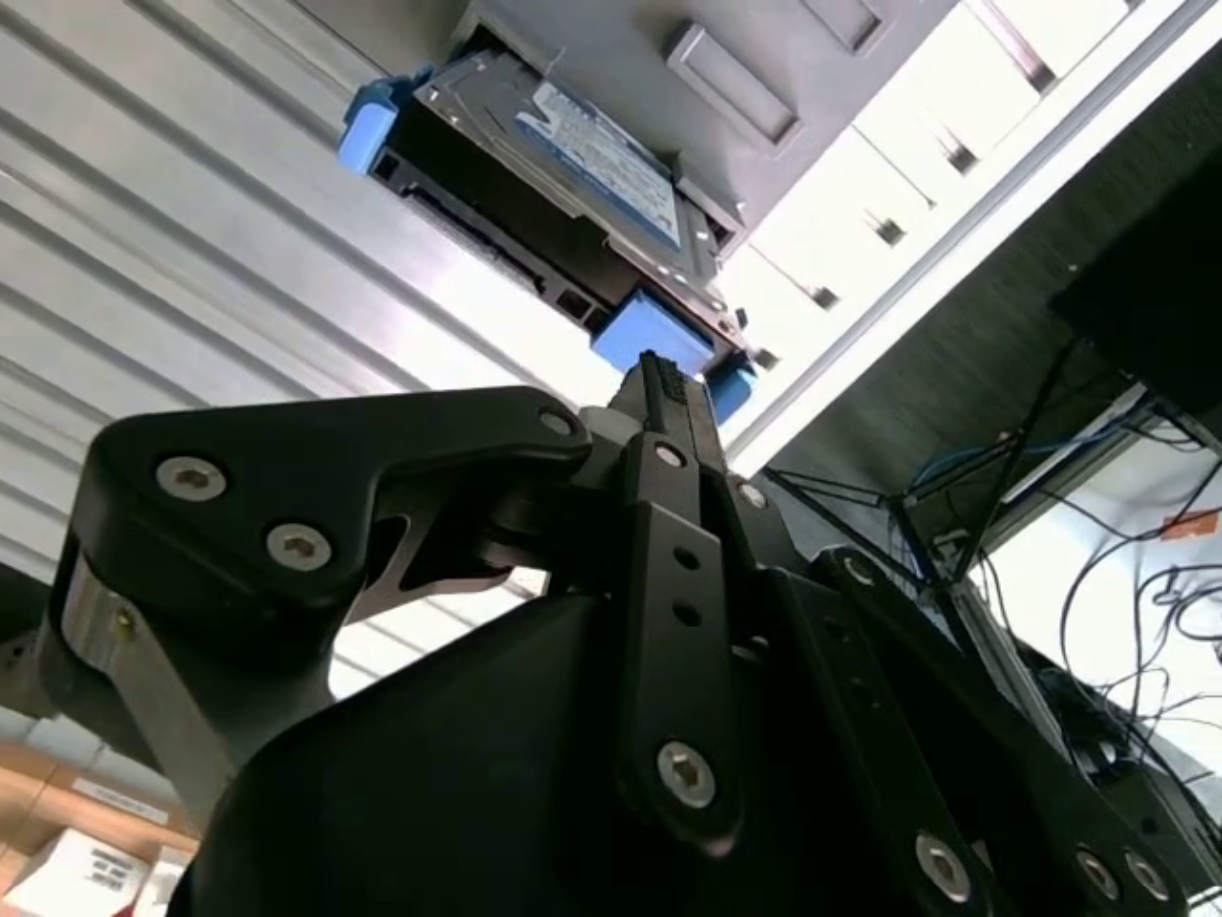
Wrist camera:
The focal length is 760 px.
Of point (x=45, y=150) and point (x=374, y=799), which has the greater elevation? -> point (x=374, y=799)
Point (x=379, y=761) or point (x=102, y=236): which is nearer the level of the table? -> point (x=102, y=236)
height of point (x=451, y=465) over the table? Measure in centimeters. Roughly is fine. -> 25
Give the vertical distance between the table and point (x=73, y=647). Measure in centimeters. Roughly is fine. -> 28
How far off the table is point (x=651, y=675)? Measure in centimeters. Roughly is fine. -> 28
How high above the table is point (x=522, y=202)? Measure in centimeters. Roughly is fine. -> 15
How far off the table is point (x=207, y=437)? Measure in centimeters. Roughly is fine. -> 27
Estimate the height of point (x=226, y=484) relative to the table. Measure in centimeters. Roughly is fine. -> 27
